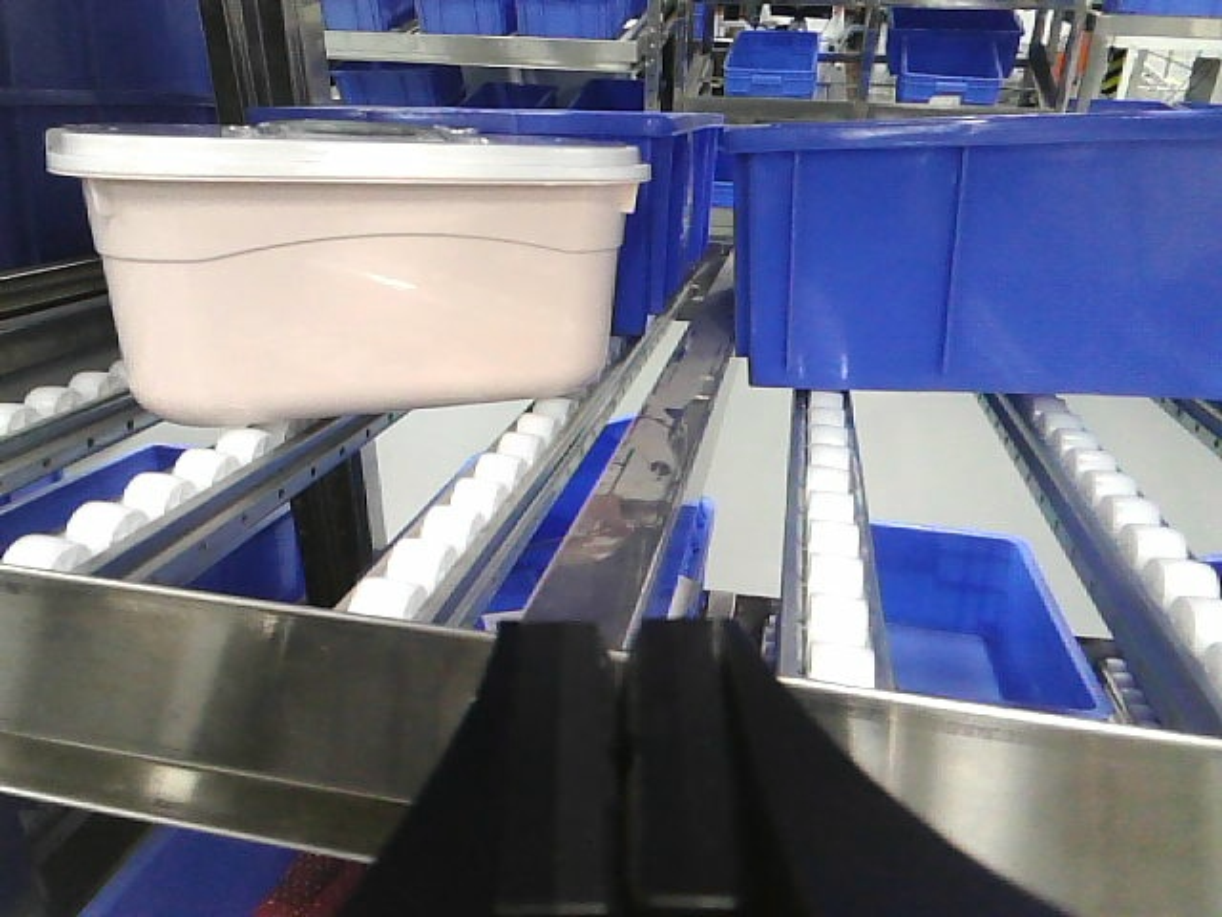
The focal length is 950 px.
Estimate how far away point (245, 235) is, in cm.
45.9
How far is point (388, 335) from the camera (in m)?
0.505
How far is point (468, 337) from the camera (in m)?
0.532
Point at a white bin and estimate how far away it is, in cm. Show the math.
Position in the image: (363, 266)
Edges: (108, 278), (616, 266)
Span in the image = √((616 - 108)² + (278 - 266)²) = 508 px
Physical span ≈ 27.0 cm
Distance from the camera = focal length · physical span / span in the image = 950 · 27.0 / 508 = 50.5 cm
